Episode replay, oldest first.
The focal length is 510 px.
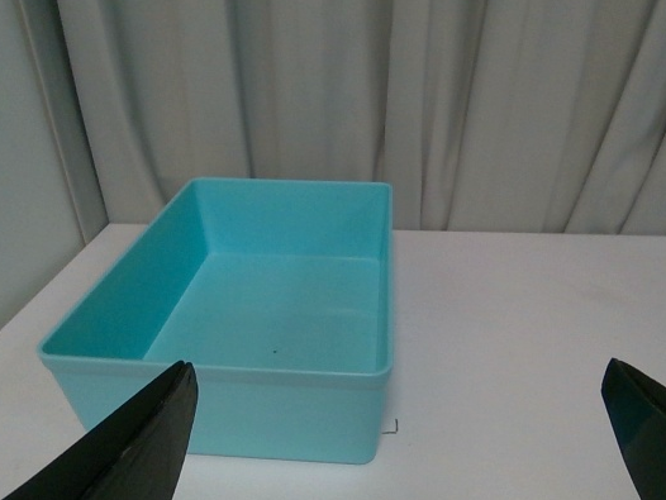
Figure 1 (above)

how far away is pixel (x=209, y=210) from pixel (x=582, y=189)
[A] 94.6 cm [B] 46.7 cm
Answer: [B]
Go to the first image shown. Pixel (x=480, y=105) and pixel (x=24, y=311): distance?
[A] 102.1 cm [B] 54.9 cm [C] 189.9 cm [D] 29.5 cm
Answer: [B]
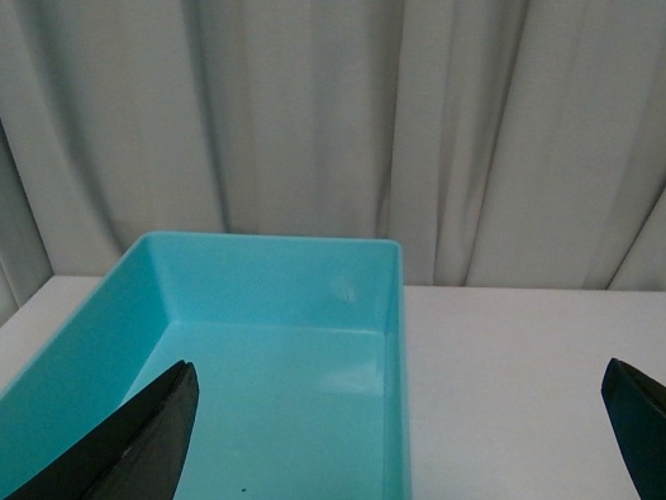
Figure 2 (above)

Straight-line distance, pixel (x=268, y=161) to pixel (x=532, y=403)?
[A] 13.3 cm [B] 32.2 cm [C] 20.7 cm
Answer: [B]
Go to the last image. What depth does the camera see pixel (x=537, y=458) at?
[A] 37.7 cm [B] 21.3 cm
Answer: [A]
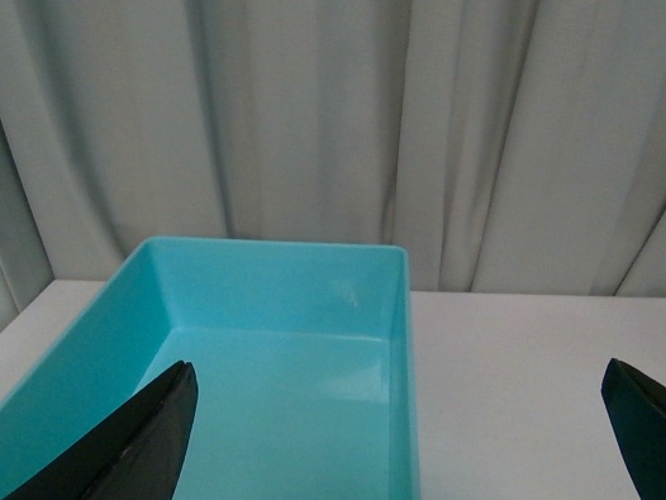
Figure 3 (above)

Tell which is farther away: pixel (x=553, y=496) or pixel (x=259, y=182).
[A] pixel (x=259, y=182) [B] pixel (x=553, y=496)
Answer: [A]
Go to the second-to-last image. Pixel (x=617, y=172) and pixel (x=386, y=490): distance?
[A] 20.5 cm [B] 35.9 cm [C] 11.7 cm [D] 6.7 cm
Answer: [B]
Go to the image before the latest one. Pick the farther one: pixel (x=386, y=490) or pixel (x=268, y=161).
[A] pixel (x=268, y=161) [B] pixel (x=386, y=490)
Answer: [A]
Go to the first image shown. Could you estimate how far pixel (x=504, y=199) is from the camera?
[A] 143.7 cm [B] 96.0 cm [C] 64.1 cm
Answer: [C]
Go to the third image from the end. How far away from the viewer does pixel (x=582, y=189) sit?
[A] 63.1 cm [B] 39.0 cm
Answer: [A]
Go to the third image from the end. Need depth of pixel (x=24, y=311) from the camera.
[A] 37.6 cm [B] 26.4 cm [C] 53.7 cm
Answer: [C]
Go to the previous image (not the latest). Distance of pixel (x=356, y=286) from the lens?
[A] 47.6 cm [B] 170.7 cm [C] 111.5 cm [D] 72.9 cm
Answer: [A]
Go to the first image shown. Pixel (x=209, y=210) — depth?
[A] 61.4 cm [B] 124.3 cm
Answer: [A]
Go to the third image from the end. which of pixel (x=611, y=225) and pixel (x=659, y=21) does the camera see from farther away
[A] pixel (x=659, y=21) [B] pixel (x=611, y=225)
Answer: [B]
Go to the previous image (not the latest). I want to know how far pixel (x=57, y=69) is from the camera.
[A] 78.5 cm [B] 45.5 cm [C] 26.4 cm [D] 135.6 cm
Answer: [B]
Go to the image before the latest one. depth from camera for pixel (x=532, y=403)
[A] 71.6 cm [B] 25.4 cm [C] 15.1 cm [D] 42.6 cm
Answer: [D]
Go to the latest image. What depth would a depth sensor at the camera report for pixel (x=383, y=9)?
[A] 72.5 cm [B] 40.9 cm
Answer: [B]
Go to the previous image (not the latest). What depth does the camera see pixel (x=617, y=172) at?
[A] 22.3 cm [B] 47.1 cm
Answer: [B]
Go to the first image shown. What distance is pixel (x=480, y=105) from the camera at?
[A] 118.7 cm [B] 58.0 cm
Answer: [B]
